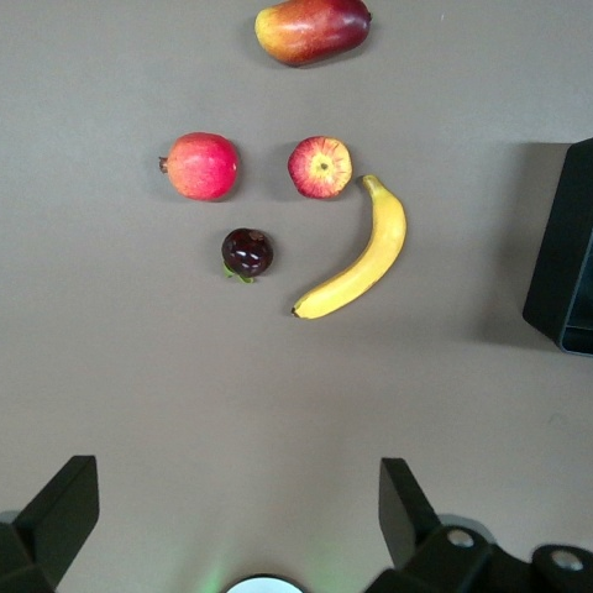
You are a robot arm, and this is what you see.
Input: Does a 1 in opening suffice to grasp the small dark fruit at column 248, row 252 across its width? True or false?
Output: false
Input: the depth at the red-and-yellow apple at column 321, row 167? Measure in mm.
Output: The red-and-yellow apple at column 321, row 167 sits about 518 mm away.
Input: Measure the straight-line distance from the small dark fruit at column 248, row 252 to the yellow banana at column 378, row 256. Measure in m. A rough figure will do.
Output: Just about 0.15 m.
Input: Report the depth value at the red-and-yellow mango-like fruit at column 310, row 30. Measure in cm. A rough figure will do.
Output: Depth: 50 cm.
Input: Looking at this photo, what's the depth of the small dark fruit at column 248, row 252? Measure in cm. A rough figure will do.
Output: Roughly 55 cm from the viewpoint.
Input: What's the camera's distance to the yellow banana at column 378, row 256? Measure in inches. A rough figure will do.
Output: About 22 in.
